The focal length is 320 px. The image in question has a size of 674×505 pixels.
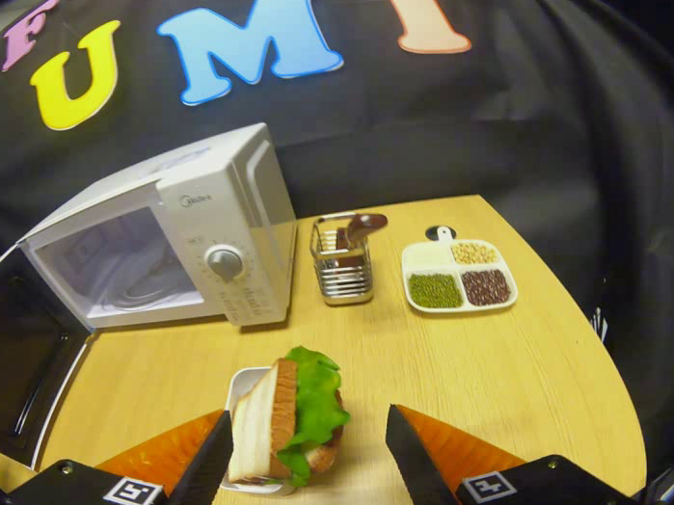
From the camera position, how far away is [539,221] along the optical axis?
58.3 cm

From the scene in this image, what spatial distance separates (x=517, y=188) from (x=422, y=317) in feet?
1.451

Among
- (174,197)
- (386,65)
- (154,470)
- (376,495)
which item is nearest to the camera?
(154,470)

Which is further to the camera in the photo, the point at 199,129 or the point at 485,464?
the point at 199,129

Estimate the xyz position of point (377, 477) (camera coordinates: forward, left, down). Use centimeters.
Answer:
(19.9, -4.3, 21.9)

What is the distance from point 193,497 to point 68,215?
1.241 ft

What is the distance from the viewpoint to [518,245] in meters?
0.445

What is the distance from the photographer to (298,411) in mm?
180

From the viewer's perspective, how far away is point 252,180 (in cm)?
33.1

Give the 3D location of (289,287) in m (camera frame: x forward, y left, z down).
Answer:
(0.419, 0.065, 0.055)

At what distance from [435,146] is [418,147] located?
34 mm

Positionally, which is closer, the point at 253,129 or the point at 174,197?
the point at 174,197

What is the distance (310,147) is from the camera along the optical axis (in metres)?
0.550

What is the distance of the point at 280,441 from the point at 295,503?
0.385ft

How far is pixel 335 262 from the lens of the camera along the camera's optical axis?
1.223 feet

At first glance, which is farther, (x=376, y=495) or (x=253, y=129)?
(x=253, y=129)

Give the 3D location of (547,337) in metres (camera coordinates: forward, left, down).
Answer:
(0.290, -0.254, 0.104)

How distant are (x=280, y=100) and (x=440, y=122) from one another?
0.304 m

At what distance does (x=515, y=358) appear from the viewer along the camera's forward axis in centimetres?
27.8

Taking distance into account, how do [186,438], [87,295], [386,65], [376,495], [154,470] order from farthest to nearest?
[386,65] → [87,295] → [376,495] → [186,438] → [154,470]

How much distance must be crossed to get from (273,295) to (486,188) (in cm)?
50.4

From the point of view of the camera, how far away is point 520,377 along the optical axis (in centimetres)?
25.7

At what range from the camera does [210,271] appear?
326 mm
